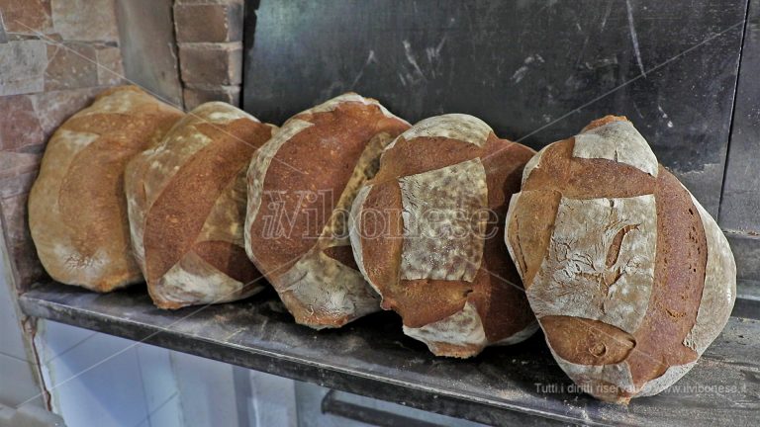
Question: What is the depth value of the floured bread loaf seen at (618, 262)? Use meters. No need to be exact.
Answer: Roughly 0.90m.

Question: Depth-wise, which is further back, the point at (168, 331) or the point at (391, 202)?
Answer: That would be the point at (168, 331).

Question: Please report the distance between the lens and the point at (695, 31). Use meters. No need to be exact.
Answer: Looks like 1.11m.

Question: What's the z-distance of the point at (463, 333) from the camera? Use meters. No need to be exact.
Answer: About 1.02m.

